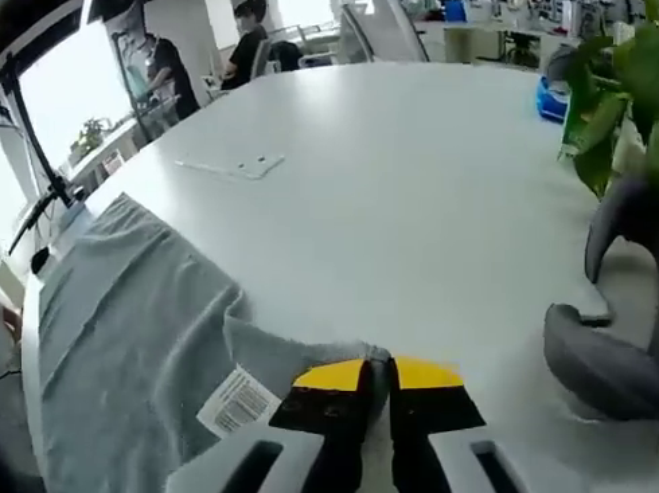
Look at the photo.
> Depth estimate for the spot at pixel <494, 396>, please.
approx. 12.2 cm
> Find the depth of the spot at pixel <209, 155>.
approx. 48.2 cm
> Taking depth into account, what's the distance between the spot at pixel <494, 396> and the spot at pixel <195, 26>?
approx. 542.5 cm
